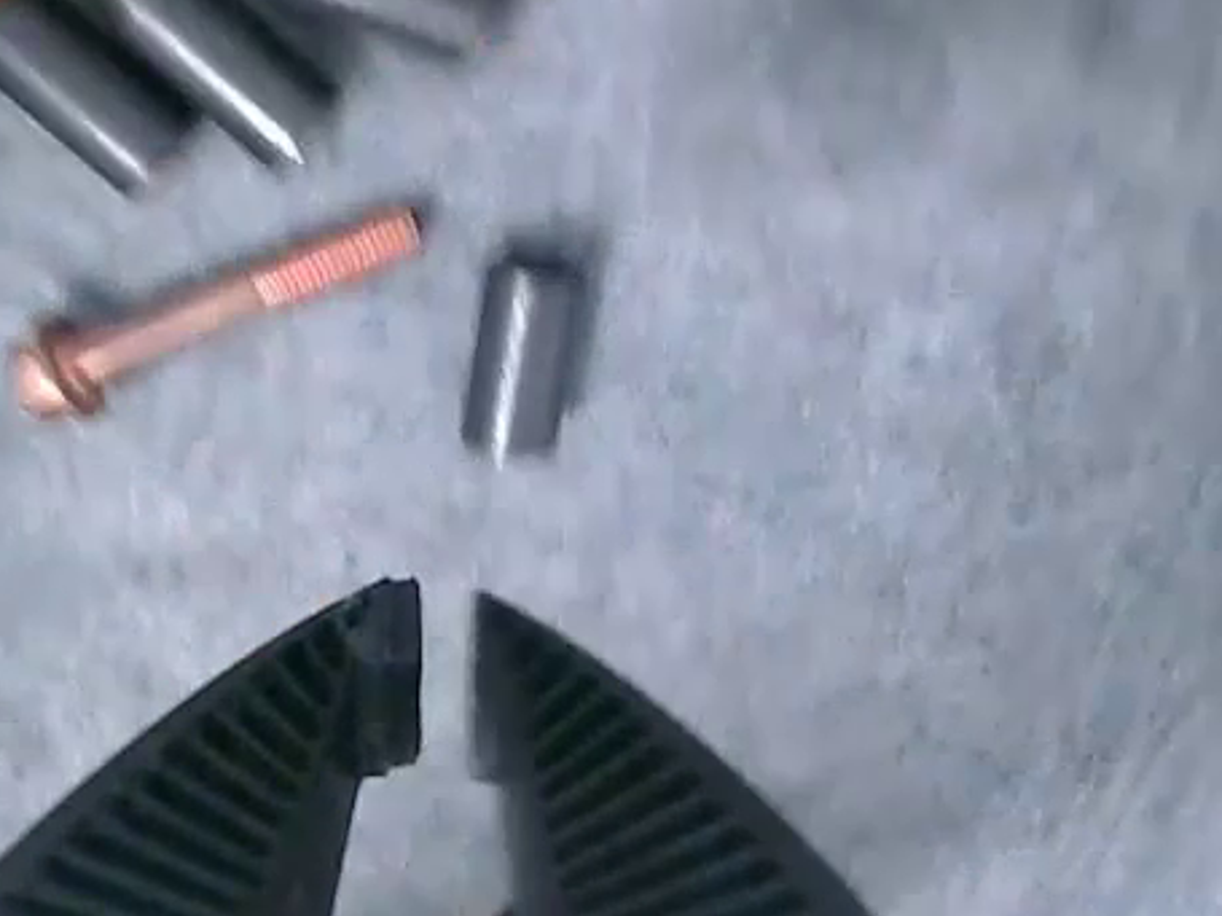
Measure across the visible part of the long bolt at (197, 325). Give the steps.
True size ≈ 7.2 cm
Opposite edges: (14, 388), (413, 251)
Size in the image = √((413 - 14)² + (388 - 251)²) = 422 px
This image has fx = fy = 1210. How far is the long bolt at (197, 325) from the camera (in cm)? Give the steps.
Depth = focal length · true size / size in the image = 1210 · 7.2 / 422 = 20.6 cm
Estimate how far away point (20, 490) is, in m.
0.234
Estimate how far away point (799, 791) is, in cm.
25.7
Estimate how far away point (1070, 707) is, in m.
0.248
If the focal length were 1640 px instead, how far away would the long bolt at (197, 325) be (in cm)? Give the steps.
Depth = focal length · true size / size in the image = 1640 · 7.2 / 422 = 28.0 cm
